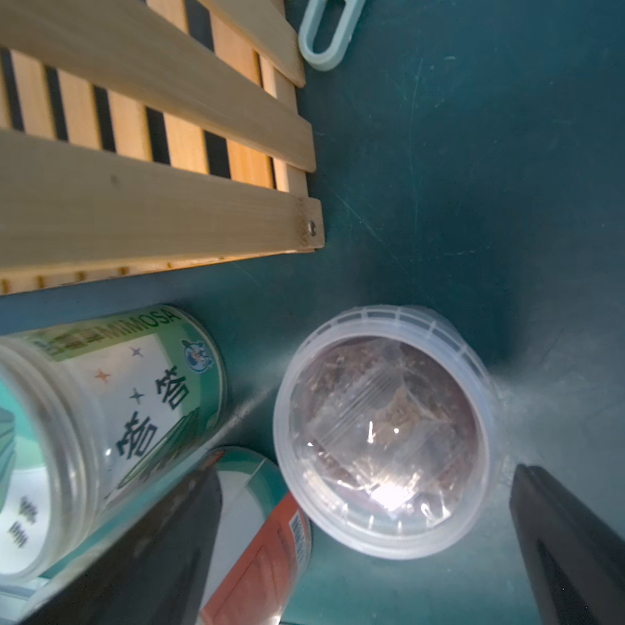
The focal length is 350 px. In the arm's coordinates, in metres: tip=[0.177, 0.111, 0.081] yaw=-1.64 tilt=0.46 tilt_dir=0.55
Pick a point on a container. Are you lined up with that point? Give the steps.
Container: pixel (49, 417)
Spot straight below the gripper: (407, 392)
Offset right in the image ≈ -0.109 m
Offset up in the image ≈ 0.008 m, ignoring height (the point only appears below the landing spot because of the viewpoint)
Image right, in the arm's axes = (cos(yaw), sin(yaw)) = (cos(-1.64), sin(-1.64)) = (-0.069, -0.998)
Image up, in the arm's axes = (-sin(yaw), cos(yaw)) = (0.998, -0.069)
Move = offset right × image right + offset up × image up = -0.109 × (-0.069, -0.998) + 0.008 × (0.998, -0.069) = (0.016, 0.108) m
New position = tip + move = (0.177, 0.111) + (0.016, 0.108) = (0.193, 0.219) m
Distance to move = √(0.016² + 0.108²) = 0.109 m
Lined up (within 0.02 m)? 0.109 ≥ 0.02, so no
